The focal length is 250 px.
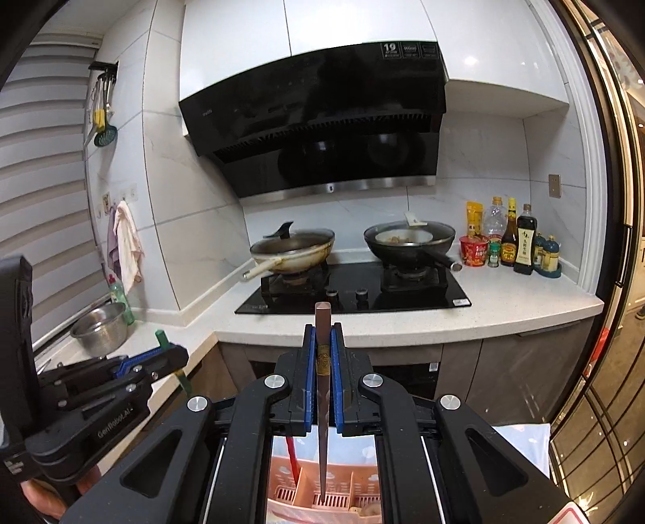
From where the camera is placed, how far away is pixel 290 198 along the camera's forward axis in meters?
1.094

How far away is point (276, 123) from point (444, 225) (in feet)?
2.214

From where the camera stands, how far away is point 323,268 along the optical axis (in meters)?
1.032

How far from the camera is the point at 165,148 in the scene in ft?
2.181

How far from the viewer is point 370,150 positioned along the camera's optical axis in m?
0.869

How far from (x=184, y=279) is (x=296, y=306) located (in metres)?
0.411

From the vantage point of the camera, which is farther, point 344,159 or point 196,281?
point 344,159

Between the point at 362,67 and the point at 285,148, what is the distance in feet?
1.485

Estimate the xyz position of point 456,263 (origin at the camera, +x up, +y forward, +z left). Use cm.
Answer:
(1.6, 48.8, -28.6)

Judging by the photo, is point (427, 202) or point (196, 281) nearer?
point (196, 281)

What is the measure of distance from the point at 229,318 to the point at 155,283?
300 millimetres

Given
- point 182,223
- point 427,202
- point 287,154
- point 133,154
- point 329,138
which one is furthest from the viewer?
point 427,202

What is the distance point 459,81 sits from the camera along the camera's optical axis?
1.639ft

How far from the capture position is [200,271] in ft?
2.870

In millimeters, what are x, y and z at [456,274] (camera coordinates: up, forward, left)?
(-12, 851, -500)

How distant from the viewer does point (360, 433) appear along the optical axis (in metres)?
0.063

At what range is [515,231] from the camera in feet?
2.525
